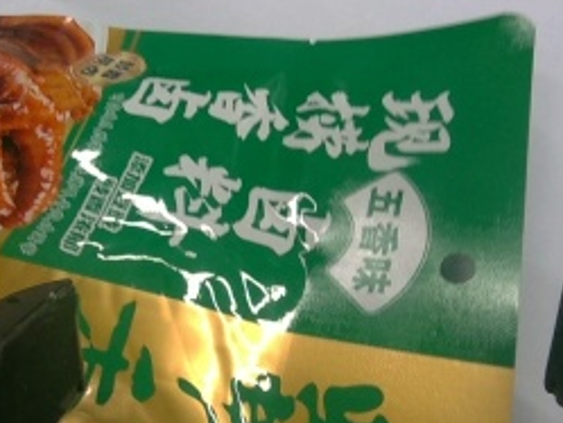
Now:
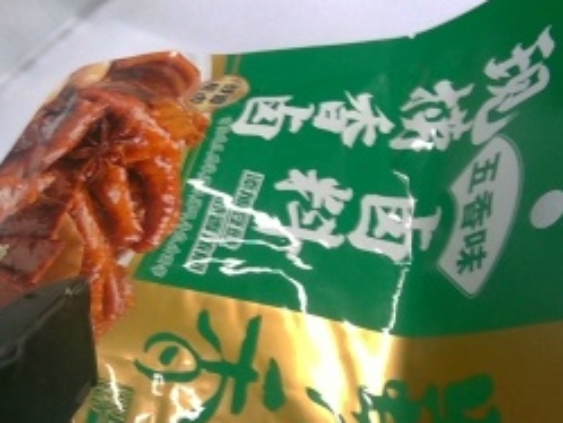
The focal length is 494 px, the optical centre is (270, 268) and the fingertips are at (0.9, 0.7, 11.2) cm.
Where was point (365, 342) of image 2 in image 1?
[242, 333]
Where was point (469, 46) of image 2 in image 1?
[367, 70]
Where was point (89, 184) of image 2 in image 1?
out of view
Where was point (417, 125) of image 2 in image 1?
[311, 128]
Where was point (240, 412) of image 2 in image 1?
[106, 402]
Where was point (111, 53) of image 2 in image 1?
out of view
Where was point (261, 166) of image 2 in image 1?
[151, 149]
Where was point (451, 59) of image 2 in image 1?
[348, 76]
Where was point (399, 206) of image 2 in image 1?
[285, 201]
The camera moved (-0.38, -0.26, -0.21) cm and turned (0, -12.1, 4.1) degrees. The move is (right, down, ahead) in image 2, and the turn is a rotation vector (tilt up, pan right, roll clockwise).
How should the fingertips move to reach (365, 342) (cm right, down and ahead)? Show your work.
In image 1: (242, 333)
Lens distortion: small, but the point shifts too little to triangulate reliably
Estimated depth ≈ 12.2 cm
Right of the camera = (x − centre x) × depth ÷ focal length = (365 − 270) × 12.2 ÷ 494 = 2.3 cm
Down from the camera = (y − centre y) × depth ÷ focal length = (342 − 268) × 12.2 ÷ 494 = 1.8 cm
From the fingertips = (right, down, depth) − fingertips = (2.3, 1.8, 12.2) − (0.9, 0.7, 11.2) = (1.4, 1.1, 1.0) cm
Between the fingers? maybe
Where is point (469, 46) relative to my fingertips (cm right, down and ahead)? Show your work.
In image 1: (367, 70)
Lens distortion: small
With the camera's turn undone = (367, 70) rotated by (0, 12.1, -4.1) degrees = (466, 47)
Parallax in x = 466 − 469 = -3 px, too small to triangulate
Estimated depth ≈ 13.9 cm
Right of the camera = (x − centre x) × depth ÷ focal length = (469 − 270) × 13.9 ÷ 494 = 5.6 cm
Down from the camera = (y − centre y) × depth ÷ focal length = (46 − 268) × 13.9 ÷ 494 = -6.2 cm
From the fingertips = (right, down, depth) − fingertips = (5.6, -6.2, 13.9) − (0.9, 0.7, 11.2) = (4.7, -6.9, 2.7) cm
Between the fingers? no
